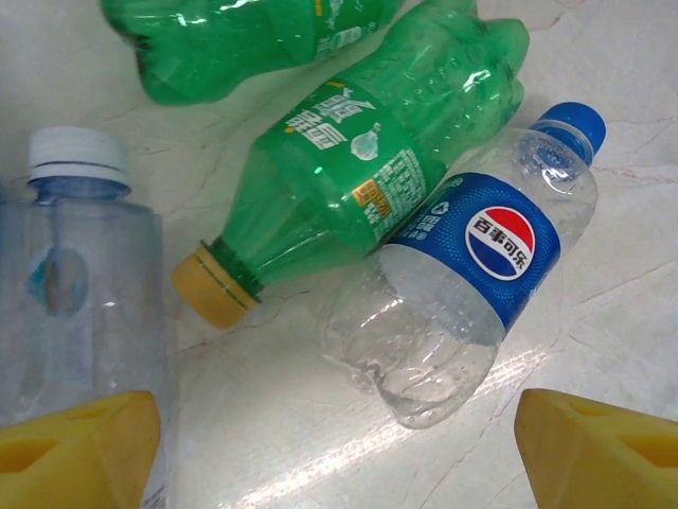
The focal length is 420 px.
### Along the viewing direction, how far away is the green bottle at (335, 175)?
13.5 cm

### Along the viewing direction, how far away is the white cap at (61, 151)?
14.1 cm

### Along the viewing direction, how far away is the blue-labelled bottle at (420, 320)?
13.5 cm

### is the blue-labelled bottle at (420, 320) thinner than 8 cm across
Yes

